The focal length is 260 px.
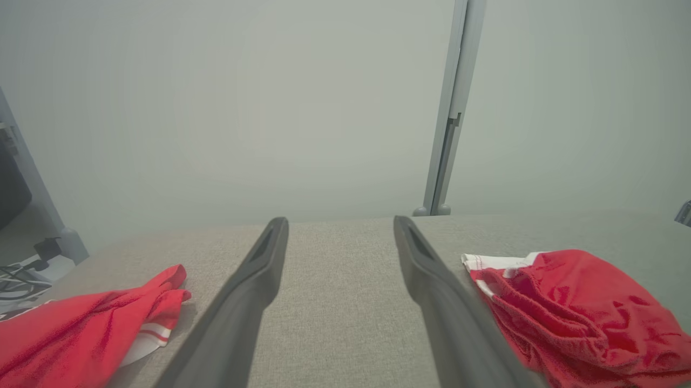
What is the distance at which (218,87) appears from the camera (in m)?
0.563

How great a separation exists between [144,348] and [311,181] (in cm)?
50.9

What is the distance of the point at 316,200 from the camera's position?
719 mm

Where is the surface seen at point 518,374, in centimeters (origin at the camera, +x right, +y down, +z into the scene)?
(3.4, 3.4, 5.1)

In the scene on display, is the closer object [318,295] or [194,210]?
[318,295]

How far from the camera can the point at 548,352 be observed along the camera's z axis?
20.7 centimetres

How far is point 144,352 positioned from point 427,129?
67.7cm

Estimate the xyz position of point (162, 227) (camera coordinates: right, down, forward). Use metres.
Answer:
(-0.480, 0.056, 0.686)

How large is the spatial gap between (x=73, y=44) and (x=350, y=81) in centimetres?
56.0

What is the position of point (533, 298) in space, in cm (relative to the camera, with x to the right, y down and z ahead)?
(17.1, 8.4, 23.6)

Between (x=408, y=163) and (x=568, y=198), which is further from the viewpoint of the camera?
(x=568, y=198)

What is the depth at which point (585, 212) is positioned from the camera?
49.7 cm

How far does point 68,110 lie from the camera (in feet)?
1.748

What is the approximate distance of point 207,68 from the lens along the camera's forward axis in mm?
544

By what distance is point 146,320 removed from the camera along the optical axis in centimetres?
22.1

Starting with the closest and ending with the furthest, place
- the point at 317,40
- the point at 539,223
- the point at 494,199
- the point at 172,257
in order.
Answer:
the point at 172,257 < the point at 539,223 < the point at 317,40 < the point at 494,199

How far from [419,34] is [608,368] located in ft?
2.079

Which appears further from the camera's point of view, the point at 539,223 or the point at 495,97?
the point at 495,97

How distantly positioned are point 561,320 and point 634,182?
0.976 meters

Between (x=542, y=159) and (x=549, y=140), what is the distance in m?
0.053

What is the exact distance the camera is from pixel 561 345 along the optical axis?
192 mm

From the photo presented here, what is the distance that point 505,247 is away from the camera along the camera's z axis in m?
0.374

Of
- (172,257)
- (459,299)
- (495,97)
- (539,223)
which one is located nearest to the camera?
(459,299)
